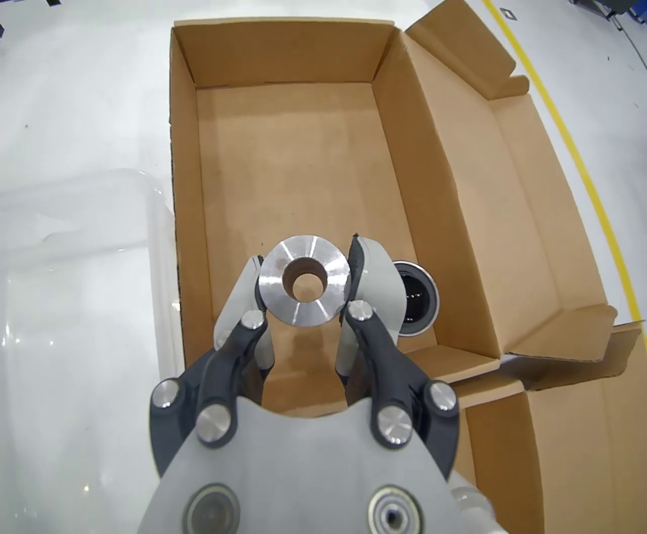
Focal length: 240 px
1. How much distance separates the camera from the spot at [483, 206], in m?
Approximately 0.205 m.
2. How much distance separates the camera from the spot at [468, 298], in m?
Approximately 0.189 m.
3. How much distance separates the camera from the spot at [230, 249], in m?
Approximately 0.224 m.
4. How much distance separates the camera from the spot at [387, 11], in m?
Approximately 0.322 m.
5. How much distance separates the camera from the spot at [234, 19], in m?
Approximately 0.199 m.
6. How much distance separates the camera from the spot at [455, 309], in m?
Approximately 0.203 m.
